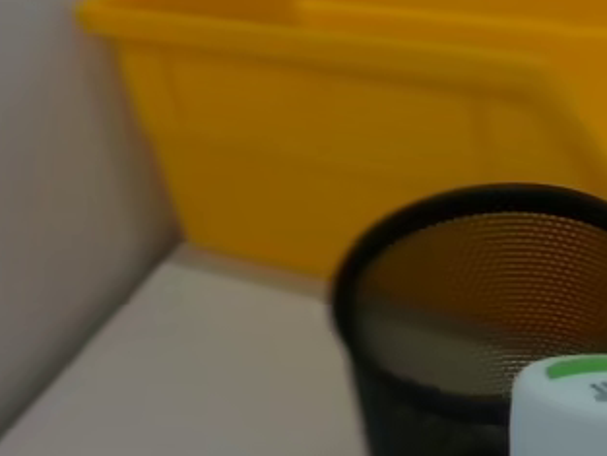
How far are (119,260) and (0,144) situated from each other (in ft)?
0.28

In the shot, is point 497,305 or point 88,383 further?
point 88,383

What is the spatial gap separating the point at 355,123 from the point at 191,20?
67mm

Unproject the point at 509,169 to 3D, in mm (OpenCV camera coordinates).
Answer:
(64, -18, 370)

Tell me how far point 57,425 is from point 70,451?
0.048 ft

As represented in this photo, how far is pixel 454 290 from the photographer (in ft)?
1.08

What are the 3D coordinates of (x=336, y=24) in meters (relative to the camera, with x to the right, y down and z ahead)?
(0.015, -0.092, 0.526)

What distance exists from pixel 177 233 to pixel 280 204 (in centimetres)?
8.1

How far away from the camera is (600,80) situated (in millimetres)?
472

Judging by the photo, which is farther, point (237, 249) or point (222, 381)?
point (237, 249)

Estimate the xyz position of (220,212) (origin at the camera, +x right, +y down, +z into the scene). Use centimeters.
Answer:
(-3.3, -0.6, 46.9)

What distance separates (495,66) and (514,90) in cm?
1.0

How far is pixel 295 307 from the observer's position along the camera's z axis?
17.94 inches

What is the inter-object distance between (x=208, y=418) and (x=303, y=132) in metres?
0.10

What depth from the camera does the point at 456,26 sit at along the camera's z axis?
1.629 feet

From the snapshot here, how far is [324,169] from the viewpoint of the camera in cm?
41.7

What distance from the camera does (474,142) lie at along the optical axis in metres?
0.37

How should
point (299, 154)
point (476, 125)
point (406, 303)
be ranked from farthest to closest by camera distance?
1. point (299, 154)
2. point (476, 125)
3. point (406, 303)

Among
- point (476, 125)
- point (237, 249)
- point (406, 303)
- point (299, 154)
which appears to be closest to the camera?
point (406, 303)

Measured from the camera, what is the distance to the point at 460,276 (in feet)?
1.07

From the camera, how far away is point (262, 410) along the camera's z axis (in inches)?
16.28

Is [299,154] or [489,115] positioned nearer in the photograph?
[489,115]

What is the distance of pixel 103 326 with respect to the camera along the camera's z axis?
0.47m
